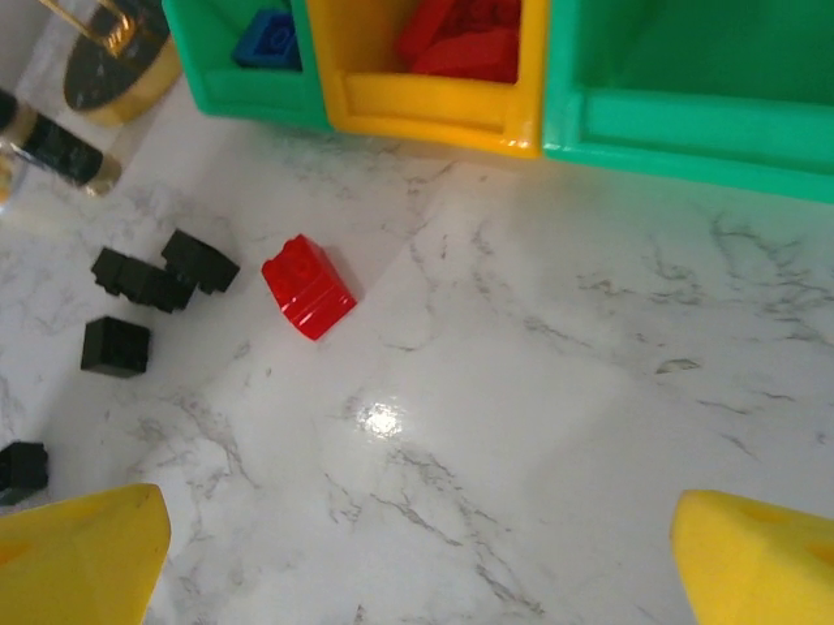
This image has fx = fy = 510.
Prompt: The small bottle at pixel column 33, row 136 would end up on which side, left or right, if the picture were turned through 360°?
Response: left

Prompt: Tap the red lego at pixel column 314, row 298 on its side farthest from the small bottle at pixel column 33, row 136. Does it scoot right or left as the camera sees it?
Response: left

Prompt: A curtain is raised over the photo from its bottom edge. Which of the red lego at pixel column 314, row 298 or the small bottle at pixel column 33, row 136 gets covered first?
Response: the red lego

